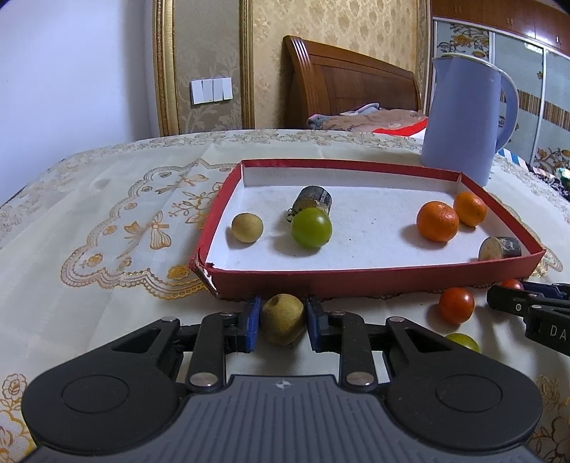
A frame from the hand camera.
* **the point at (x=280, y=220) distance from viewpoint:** 10.5 in.
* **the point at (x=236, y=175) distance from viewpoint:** 11.6 in.
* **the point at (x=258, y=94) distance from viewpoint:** 41.9 in.
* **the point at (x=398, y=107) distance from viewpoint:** 72.6 in.
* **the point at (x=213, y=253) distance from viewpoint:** 7.7 in.
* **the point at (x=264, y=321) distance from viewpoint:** 5.3 in.
